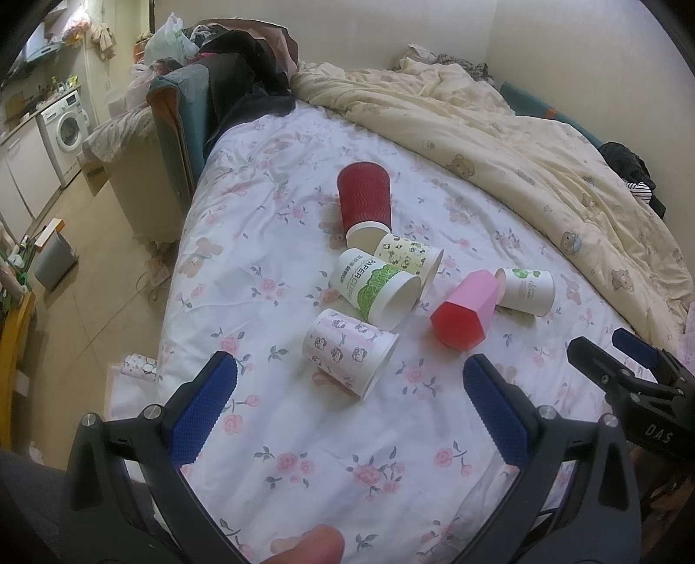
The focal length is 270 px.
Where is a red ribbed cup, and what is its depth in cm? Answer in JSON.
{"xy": [363, 195], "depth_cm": 36.0}
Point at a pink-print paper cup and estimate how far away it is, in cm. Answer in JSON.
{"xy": [347, 352], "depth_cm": 21.7}
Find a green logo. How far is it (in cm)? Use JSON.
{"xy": [521, 273], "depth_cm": 31.3}
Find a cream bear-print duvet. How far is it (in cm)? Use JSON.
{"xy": [521, 143], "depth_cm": 65.3}
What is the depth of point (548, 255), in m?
0.41
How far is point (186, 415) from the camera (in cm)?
6.5
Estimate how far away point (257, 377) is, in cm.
23.8
